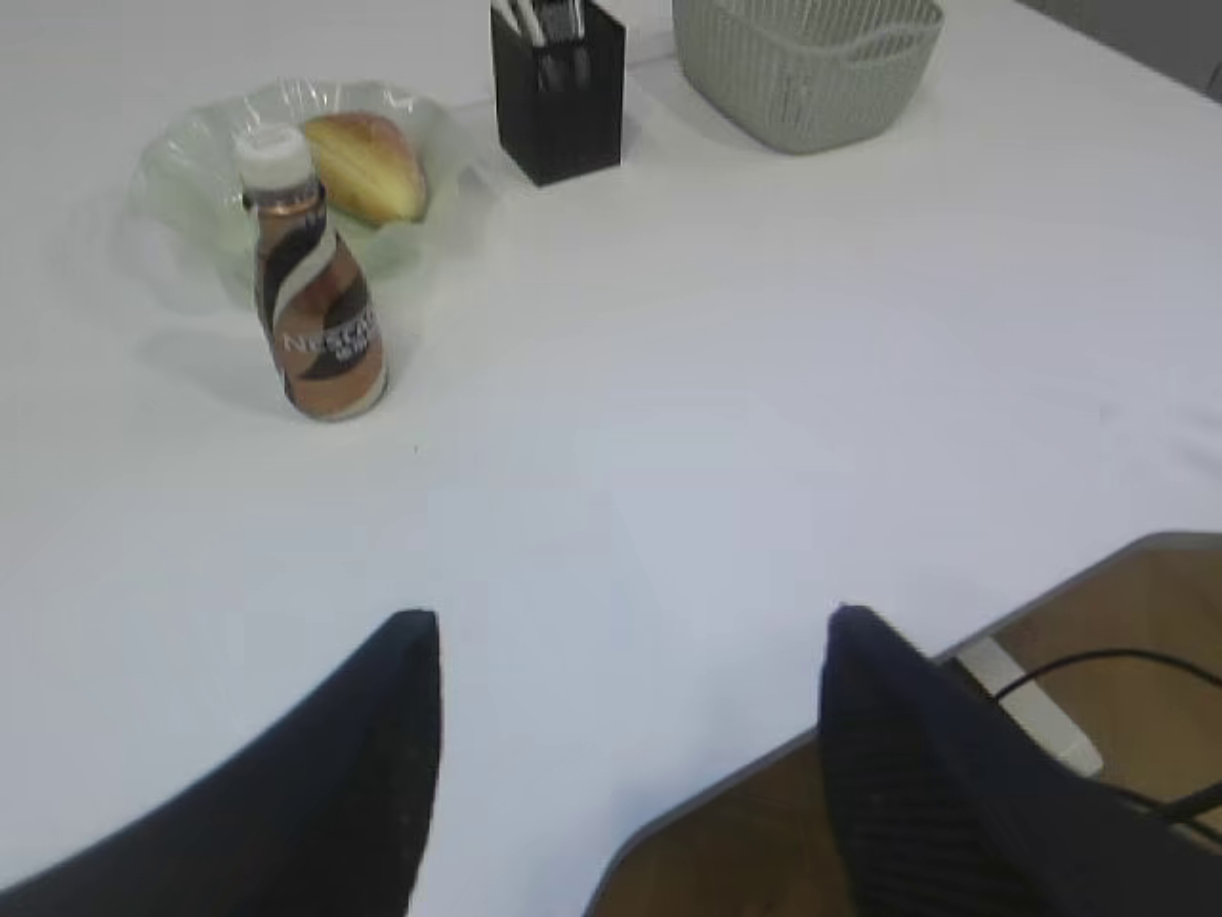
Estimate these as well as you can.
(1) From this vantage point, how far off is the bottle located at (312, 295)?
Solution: ~18.1 in
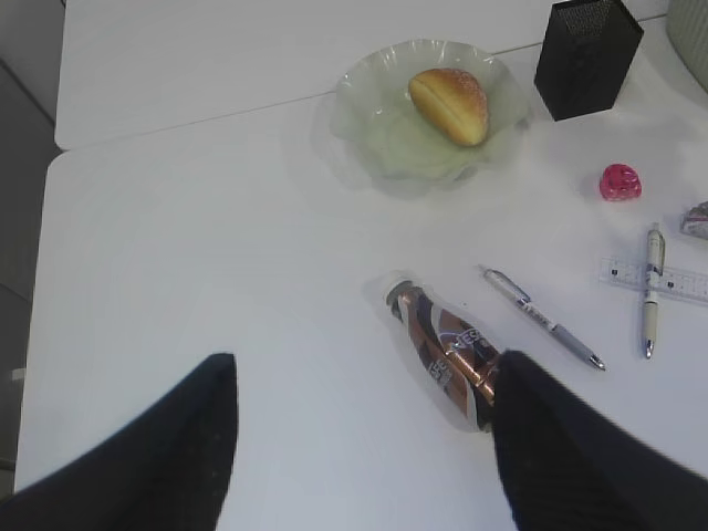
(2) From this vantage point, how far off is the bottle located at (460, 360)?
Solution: ~17.9 in
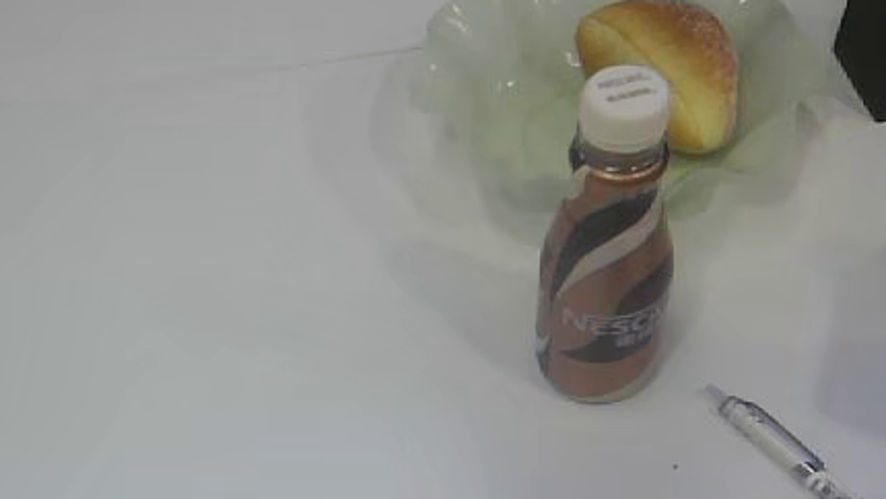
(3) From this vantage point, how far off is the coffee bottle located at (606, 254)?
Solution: ~15.9 in
